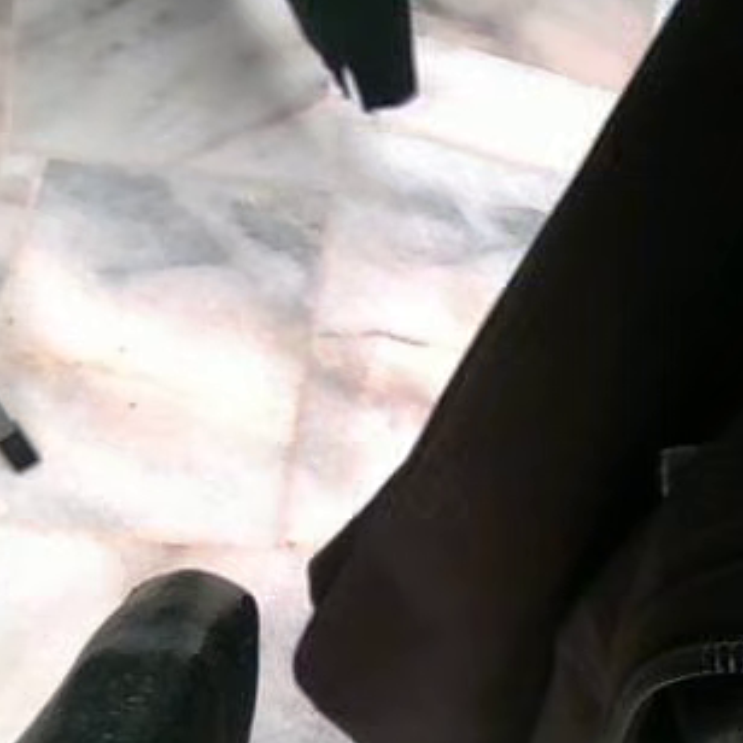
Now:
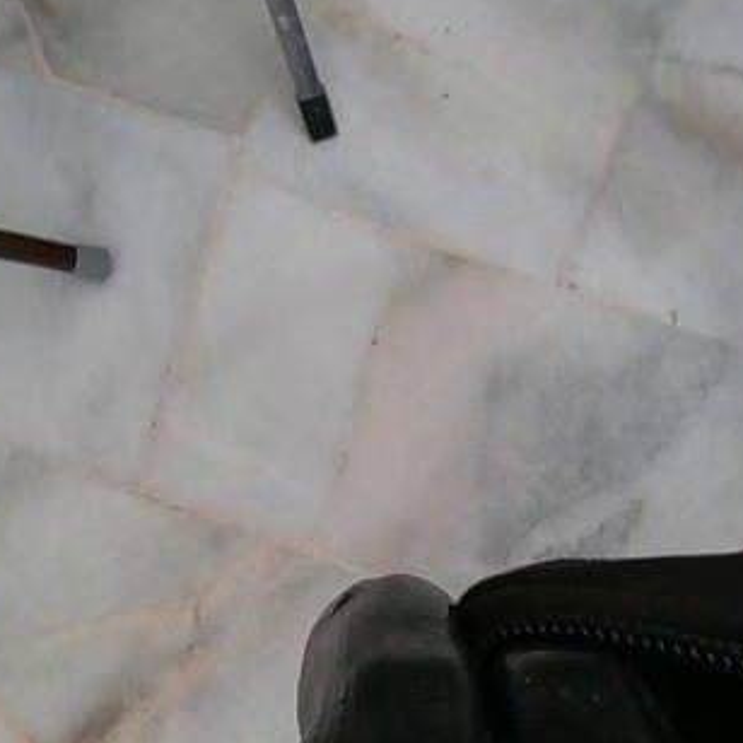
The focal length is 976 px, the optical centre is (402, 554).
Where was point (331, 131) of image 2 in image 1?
[34, 459]
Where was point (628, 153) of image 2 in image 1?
[308, 419]
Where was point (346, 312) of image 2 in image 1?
[84, 620]
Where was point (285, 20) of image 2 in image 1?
out of view
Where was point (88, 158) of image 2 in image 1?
out of view
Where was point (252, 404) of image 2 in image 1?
[9, 733]
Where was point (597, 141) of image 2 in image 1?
[278, 415]
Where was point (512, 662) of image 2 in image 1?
on the gripper
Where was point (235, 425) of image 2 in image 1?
out of view
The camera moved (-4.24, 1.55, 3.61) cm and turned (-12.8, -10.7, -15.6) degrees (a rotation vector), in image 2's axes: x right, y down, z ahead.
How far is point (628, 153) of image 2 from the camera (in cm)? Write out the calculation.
Same point in image 1: (308, 419)
Lens distortion: small
Without the rotation = (308, 419) rotated by (12.8, 10.7, 15.6) degrees = (563, 190)
Disparity in x = 563 - 628 = -65 px
Pixels from centre = 563 - 402 = 161 px
Depth = (focal length · move right - pixels from centre · move ahead) / disparity = (976 · (-4.24) - 161 · 3.61) / (-65) = (-4138.24 - 581.21) / (-65) = -4719.45 / (-65) = 72.6 cm
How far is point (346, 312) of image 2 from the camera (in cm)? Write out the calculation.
Same point in image 1: (84, 620)
Lens distortion: small
Without the rotation = (84, 620) rotated by (12.8, 10.7, 15.6) degrees = (294, 342)
Disparity in x = 294 - 346 = -52 px
Pixels from centre = 294 - 402 = -108 px
Depth = (focal length · move right - pixels from centre · move ahead) / disparity = (976 · (-4.24) - (-108) · 3.61) / (-52) = (-4138.24 - (-389.88)) / (-52) = -3748.36 / (-52) = 72.1 cm
